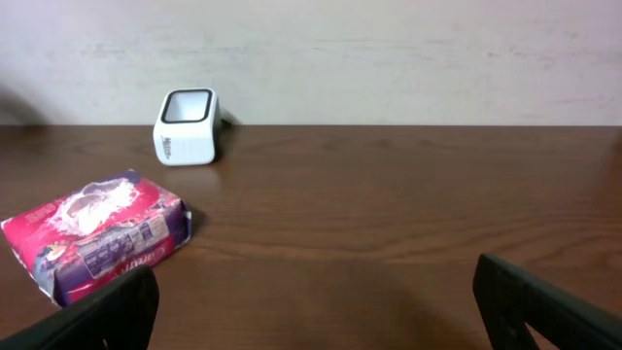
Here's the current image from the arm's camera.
1. Would moving the gripper 300 millimeters in its pointing direction leave it still before the snack?
[A] Yes
[B] No
B
2. Is the gripper to the left of the snack in the image?
[A] No
[B] Yes
A
